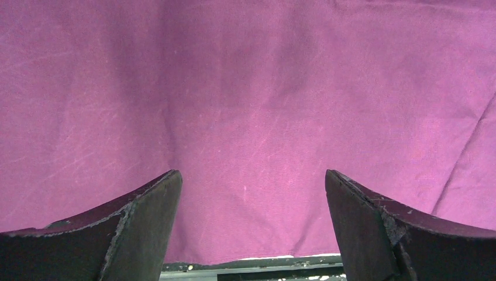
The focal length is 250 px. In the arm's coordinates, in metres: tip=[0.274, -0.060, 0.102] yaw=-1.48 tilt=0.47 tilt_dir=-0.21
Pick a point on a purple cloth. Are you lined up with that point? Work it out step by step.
Purple cloth: pixel (252, 93)
Spot straight below the gripper: (238, 123)
Offset right in the image ~ 0.012 m
Offset up in the image ~ 0.027 m
Image right, in the arm's axes = (cos(yaw), sin(yaw)) = (cos(-1.48), sin(-1.48)) = (0.091, -0.996)
Image up, in the arm's axes = (-sin(yaw), cos(yaw)) = (0.996, 0.091)
Move = offset right * image right + offset up * image up = 0.012 * (0.091, -0.996) + 0.027 * (0.996, 0.091) = (0.028, -0.009) m
Goal = tip + move = (0.274, -0.060) + (0.028, -0.009) = (0.302, -0.069) m
Distance to move = sqrt(0.028**2 + (-0.009)**2) = 0.029 m
Lined up (within 0.02 m)? 0.029 >= 0.02, so no
